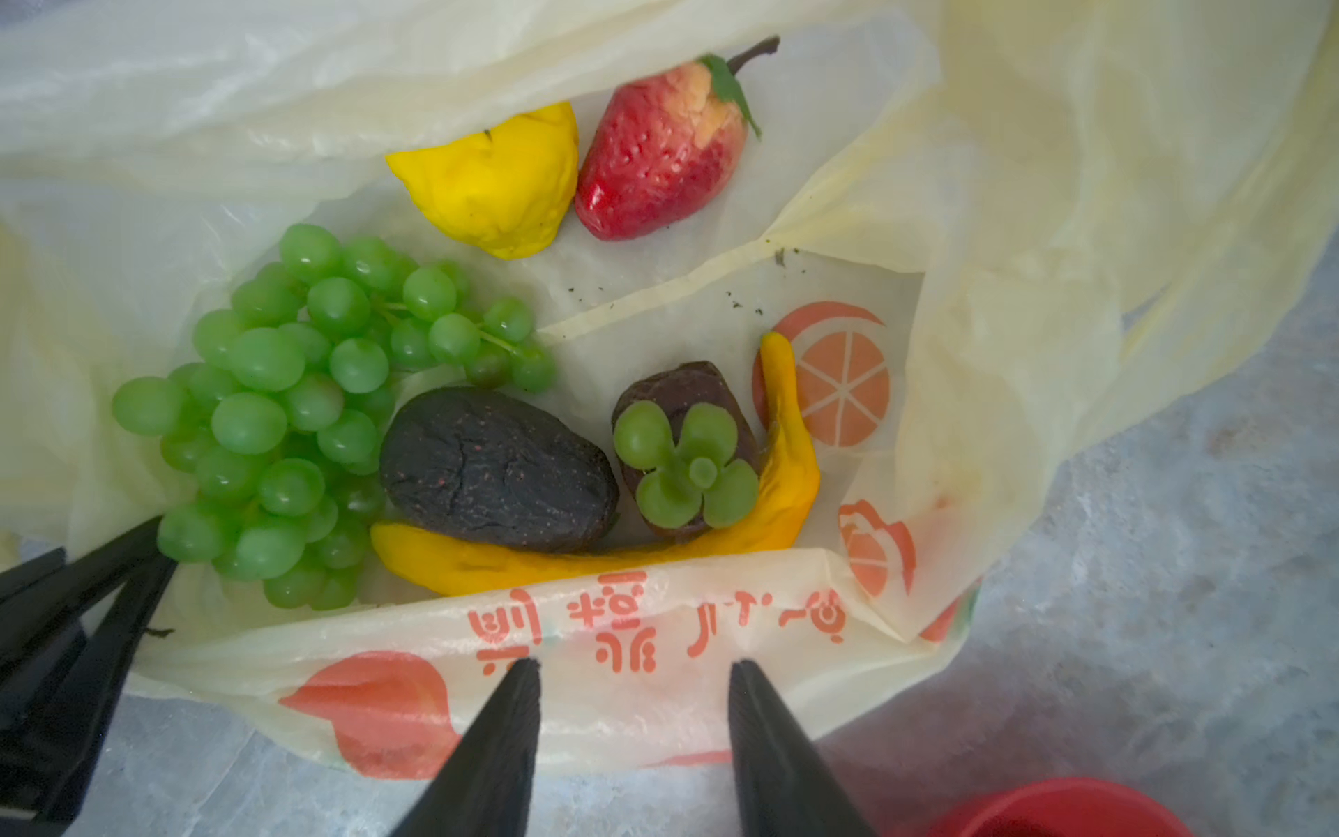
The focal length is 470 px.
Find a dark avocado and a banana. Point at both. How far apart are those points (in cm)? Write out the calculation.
Dark avocado: at (500, 472), depth ≈ 16.2 cm
Banana: at (786, 465), depth ≈ 18.3 cm
Difference in the image plane ≈ 10.5 cm
Depth difference = 18.3 - 16.2 = 2.1 cm
Straight-line distance = sqrt(difference in the image plane^2 + depth difference^2) = sqrt(10.5^2 + 2.1^2) = 10.7 cm
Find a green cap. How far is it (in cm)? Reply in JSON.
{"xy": [681, 448], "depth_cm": 14.9}
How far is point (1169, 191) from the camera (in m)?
0.095
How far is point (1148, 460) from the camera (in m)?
0.205
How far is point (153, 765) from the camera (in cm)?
20.8
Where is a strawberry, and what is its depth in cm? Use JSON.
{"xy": [660, 151], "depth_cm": 16.8}
